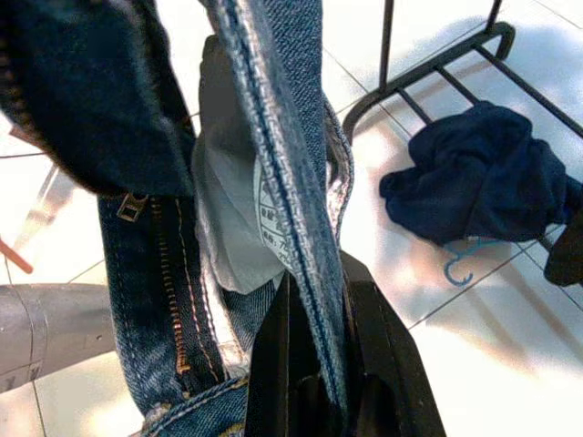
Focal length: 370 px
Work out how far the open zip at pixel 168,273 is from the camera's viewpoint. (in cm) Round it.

13cm

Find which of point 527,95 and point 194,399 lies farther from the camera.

point 527,95

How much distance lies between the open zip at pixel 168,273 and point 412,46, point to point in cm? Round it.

95cm

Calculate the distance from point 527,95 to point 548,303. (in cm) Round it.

44cm

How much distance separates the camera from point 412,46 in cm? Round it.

91cm

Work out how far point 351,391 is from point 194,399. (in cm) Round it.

6cm

